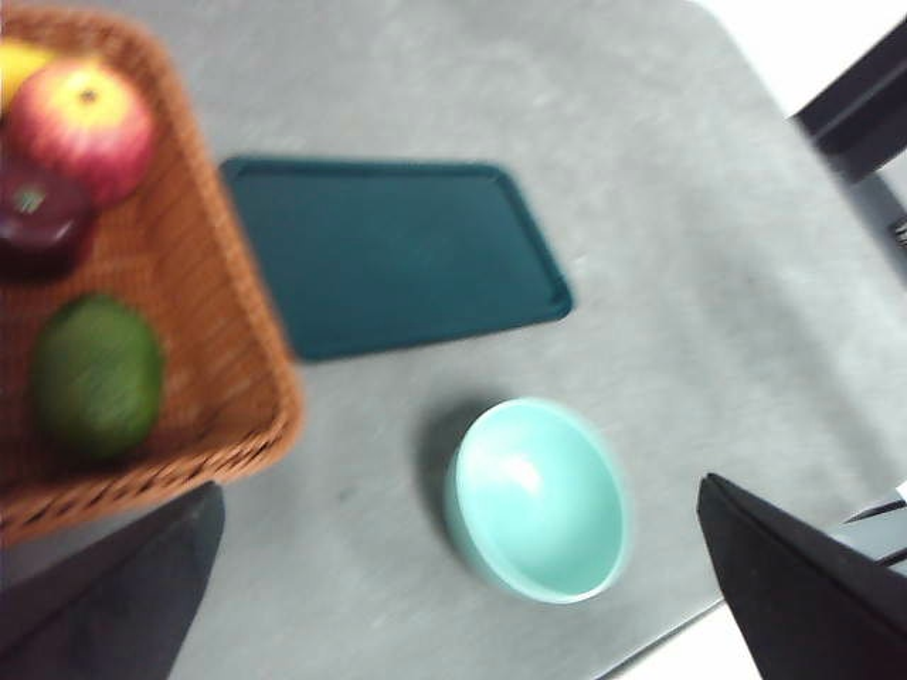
| depth of the brown wicker basket at [234, 305] (centimeters) | 34 |
| the avocado at [97, 376] depth (from camera) (centimeters) | 29 |
